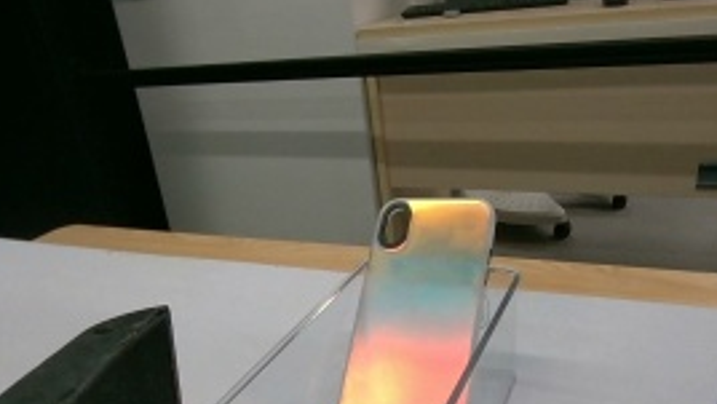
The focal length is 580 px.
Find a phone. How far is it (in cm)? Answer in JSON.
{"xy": [432, 239], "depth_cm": 34.5}
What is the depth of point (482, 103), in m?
1.404
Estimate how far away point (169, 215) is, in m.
1.942
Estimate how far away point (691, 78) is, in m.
1.209
